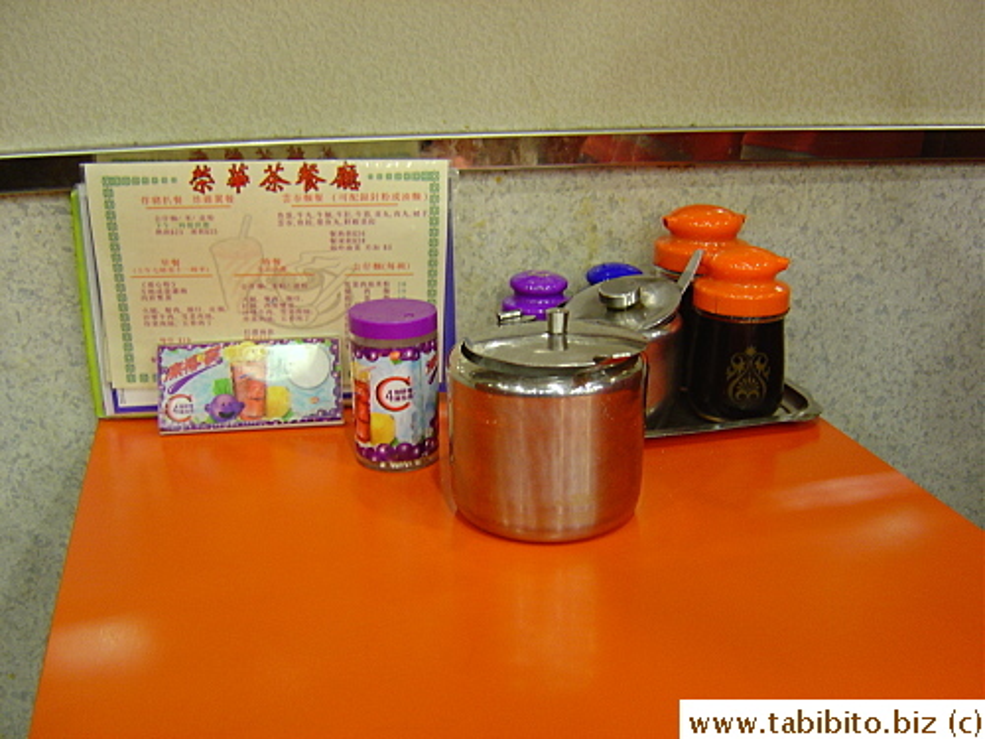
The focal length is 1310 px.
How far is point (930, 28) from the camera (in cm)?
100.8
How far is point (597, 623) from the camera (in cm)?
74.1
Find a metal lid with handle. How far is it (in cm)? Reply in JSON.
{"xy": [554, 345], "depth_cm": 80.5}
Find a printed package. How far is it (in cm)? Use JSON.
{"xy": [249, 385], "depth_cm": 94.9}
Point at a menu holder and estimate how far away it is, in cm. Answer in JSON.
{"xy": [247, 255], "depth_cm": 95.6}
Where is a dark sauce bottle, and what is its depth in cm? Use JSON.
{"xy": [684, 245], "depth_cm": 96.4}
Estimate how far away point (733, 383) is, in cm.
93.4
